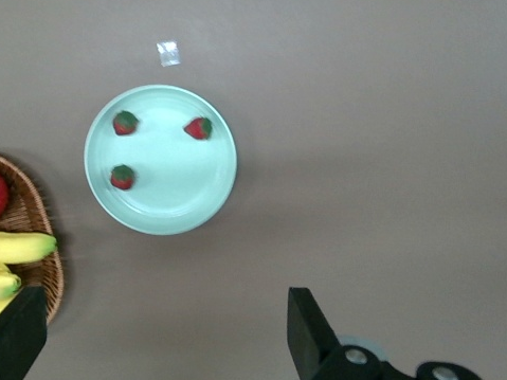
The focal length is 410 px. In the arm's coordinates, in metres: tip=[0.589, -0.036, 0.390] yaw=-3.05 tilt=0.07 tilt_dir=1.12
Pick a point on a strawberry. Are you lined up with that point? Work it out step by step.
Strawberry: at (198, 128)
Where the gripper would land: (197, 143)
Gap right in the image: about 0.002 m
Gap up in the image: about 0.024 m
Image right, in the arm's axes = (cos(yaw), sin(yaw)) = (cos(-3.05), sin(-3.05)) = (-0.996, -0.091)
Image up, in the arm's axes = (-sin(yaw), cos(yaw)) = (0.091, -0.996)
Move = gap right * image right + gap up * image up = 0.002 * (-0.996, -0.091) + 0.024 * (0.091, -0.996) = (0.000, -0.024) m
Goal = tip + move = (0.589, -0.036) + (0.000, -0.024) = (0.589, -0.060) m
Distance to move = sqrt(0.000^2 + (-0.024)^2) = 0.024 m
Lined up (within 0.02 m)? 0.024 >= 0.02, so no
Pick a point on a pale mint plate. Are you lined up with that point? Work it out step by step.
Pale mint plate: at (182, 186)
Where the gripper would land: (197, 143)
Gap right in the image: about -0.021 m
Gap up in the image: about -0.058 m
Image right, in the arm's axes = (cos(yaw), sin(yaw)) = (cos(-3.05), sin(-3.05)) = (-0.996, -0.091)
Image up, in the arm's axes = (-sin(yaw), cos(yaw)) = (0.091, -0.996)
Move = gap right * image right + gap up * image up = -0.021 * (-0.996, -0.091) + (-0.058) * (0.091, -0.996) = (0.016, 0.060) m
Goal = tip + move = (0.589, -0.036) + (0.016, 0.060) = (0.605, 0.024) m
Distance to move = sqrt(0.016^2 + 0.060^2) = 0.062 m
Lined up (within 0.02 m)? 0.062 >= 0.02, so no
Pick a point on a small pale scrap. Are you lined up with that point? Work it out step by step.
Small pale scrap: at (167, 49)
Where the gripper would land: (197, 143)
Gap right in the image: about -0.037 m
Gap up in the image: about 0.126 m
Image right, in the arm's axes = (cos(yaw), sin(yaw)) = (cos(-3.05), sin(-3.05)) = (-0.996, -0.091)
Image up, in the arm's axes = (-sin(yaw), cos(yaw)) = (0.091, -0.996)
Move = gap right * image right + gap up * image up = -0.037 * (-0.996, -0.091) + 0.126 * (0.091, -0.996) = (0.048, -0.122) m
Goal = tip + move = (0.589, -0.036) + (0.048, -0.122) = (0.637, -0.158) m
Distance to move = sqrt(0.048^2 + (-0.122)^2) = 0.131 m
Lined up (within 0.02 m)? 0.131 >= 0.02, so no
